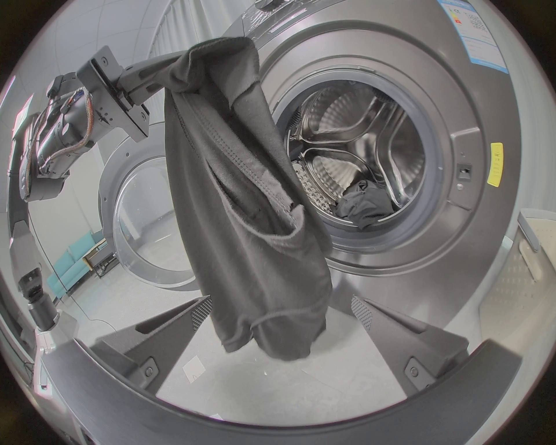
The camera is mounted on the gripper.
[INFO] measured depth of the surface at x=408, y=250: 8 inches
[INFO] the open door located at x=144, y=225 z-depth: 11 inches
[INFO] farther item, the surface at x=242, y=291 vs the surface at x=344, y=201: the surface at x=344, y=201
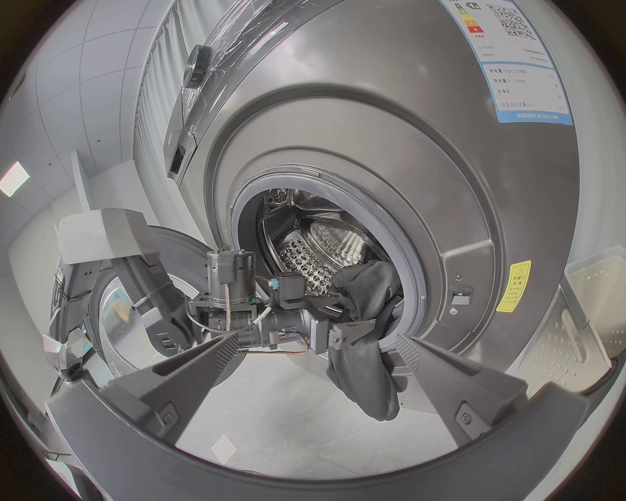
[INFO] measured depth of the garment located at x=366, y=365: 9 inches
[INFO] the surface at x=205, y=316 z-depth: 7 inches
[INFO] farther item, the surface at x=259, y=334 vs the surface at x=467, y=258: the surface at x=259, y=334
